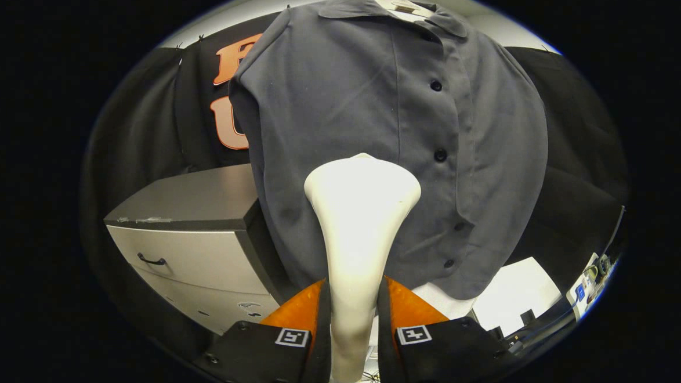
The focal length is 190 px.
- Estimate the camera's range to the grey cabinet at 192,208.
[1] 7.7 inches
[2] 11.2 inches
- 2
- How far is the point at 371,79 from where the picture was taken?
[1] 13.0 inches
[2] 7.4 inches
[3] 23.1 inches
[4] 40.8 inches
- 2
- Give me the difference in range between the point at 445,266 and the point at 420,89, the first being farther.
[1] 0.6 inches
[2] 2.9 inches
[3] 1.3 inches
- 2
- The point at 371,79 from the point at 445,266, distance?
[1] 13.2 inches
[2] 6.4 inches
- 1
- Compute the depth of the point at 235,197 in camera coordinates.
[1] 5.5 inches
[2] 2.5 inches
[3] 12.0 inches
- 3
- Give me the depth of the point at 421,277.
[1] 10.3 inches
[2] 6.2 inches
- 1
